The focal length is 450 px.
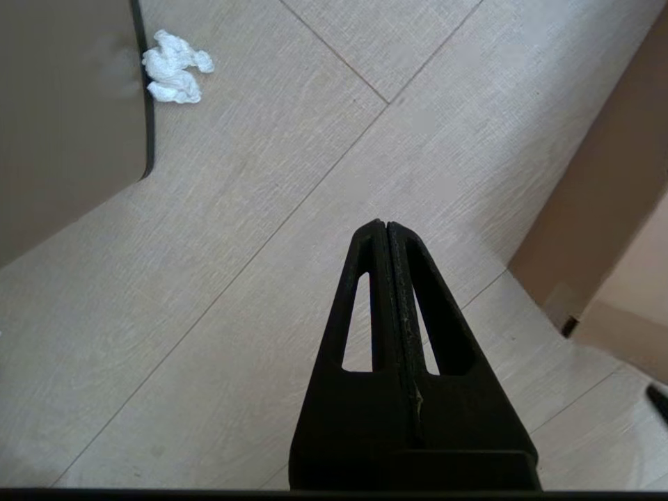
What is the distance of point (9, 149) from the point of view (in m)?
0.229

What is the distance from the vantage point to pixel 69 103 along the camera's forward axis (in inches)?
11.08

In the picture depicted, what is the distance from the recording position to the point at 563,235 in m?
0.405

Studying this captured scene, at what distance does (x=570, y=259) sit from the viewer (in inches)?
15.18

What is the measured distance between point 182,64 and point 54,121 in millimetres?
146

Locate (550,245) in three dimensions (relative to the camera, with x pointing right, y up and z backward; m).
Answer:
(0.202, 0.004, -0.416)

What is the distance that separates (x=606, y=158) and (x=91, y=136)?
1.326ft

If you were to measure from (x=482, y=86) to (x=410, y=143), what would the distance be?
0.080 meters

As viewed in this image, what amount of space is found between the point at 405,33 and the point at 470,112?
0.294 feet

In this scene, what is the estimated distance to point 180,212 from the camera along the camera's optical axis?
44.6cm

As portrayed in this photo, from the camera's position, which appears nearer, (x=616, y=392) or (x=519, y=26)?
(x=519, y=26)

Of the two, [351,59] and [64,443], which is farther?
[64,443]

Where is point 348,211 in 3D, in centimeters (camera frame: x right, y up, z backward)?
(1.5, 3.8, -44.6)

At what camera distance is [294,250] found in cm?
46.2

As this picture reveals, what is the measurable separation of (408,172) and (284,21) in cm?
16.9

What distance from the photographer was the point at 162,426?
1.799ft

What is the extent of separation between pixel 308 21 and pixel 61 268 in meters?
0.344

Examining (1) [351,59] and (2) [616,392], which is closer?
(1) [351,59]

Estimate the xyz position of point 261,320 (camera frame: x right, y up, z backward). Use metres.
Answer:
(-0.078, -0.076, -0.493)

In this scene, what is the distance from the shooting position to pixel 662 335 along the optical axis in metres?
0.453

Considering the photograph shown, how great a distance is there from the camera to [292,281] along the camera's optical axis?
0.475m
